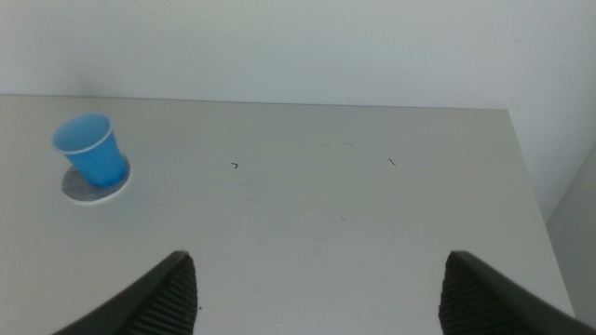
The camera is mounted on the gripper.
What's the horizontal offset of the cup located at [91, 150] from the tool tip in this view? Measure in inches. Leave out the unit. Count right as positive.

-9.6

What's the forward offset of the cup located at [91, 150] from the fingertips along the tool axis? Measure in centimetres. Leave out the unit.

36.1

